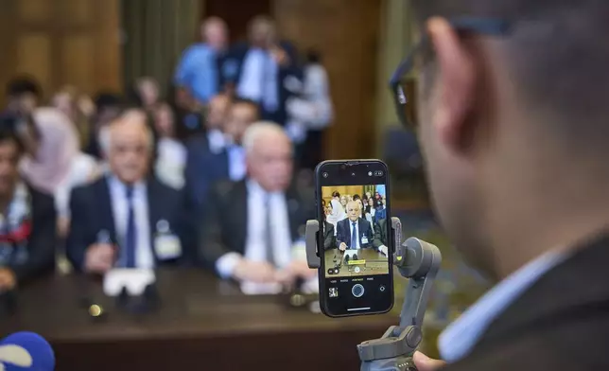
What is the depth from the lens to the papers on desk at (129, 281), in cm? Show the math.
Opposite edges: (102, 280), (155, 280)
Actual span across the view ≈ 15.1 cm
Apparent span = 155 − 102 = 53 px
Focal length ≈ 740 px
Depth = focal length × actual span ÷ apparent span = 740 × 15.1 ÷ 53 = 210.8 cm
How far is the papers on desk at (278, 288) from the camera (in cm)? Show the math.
Opposite edges: (241, 289), (318, 285)
Actual span across the view ≈ 23.2 cm
Apparent span = √((318 − 241)² + (289 − 285)²) = 77 px
Depth = focal length × actual span ÷ apparent span = 740 × 23.2 ÷ 77 = 223.0 cm
